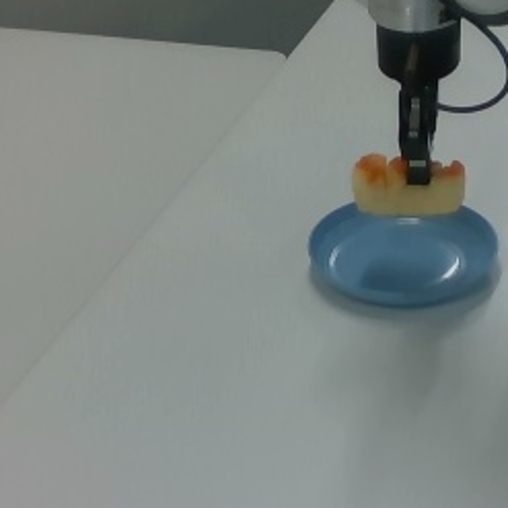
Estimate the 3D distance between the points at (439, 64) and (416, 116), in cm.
5.0
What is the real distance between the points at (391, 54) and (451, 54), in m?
0.053
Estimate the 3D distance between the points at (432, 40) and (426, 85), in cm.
4.4
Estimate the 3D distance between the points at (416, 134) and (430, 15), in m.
0.110
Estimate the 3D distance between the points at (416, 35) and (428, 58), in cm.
3.0
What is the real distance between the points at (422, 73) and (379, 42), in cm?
4.9
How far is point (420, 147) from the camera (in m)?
1.141
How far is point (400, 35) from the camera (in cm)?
109.5
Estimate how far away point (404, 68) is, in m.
1.108
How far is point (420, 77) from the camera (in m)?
1.110
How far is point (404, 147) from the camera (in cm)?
114.4
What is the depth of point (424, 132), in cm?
112.2
